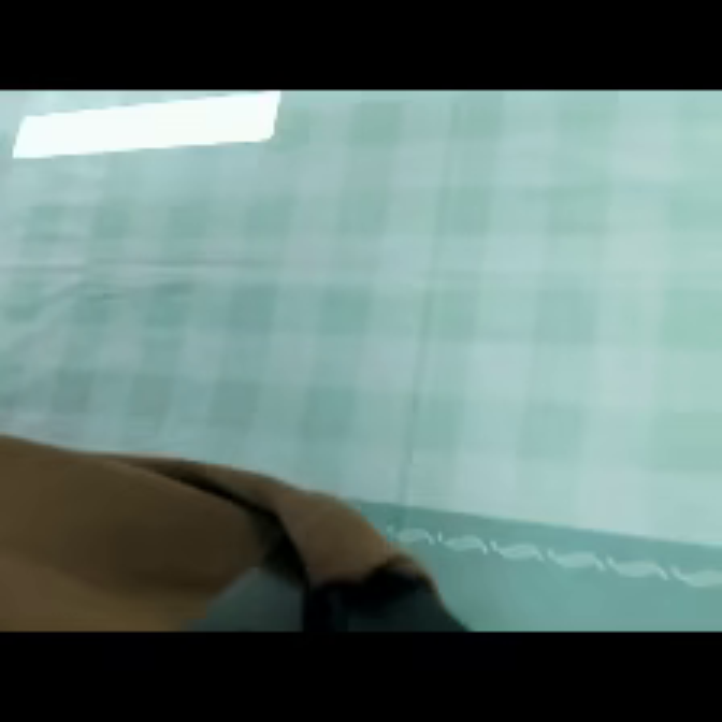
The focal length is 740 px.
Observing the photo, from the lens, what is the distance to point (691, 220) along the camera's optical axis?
492mm

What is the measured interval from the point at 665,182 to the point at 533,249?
3.74 inches

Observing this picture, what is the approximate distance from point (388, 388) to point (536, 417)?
4.18 inches

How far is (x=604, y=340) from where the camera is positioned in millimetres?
492

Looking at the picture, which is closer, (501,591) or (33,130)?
(501,591)

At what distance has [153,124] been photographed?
67.7 cm

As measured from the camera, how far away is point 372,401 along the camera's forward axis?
1.770 ft

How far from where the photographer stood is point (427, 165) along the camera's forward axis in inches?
22.47

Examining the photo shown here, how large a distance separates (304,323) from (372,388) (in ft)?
0.258

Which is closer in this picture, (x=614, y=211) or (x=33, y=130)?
(x=614, y=211)

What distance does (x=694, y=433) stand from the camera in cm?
45.8

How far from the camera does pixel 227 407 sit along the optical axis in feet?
1.906

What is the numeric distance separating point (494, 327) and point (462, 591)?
0.183 metres

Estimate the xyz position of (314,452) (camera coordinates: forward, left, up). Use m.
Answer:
(0.546, -0.001, -0.038)

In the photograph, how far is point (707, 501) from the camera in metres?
0.445

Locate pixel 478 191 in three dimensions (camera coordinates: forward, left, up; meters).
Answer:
(0.550, -0.123, 0.156)

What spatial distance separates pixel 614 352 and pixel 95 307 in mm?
426

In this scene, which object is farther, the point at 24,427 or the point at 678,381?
the point at 24,427

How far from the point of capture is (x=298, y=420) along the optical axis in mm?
557

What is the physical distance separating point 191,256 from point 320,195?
12.1 cm

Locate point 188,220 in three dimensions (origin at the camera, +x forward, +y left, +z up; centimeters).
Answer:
(63.8, 10.8, 15.6)
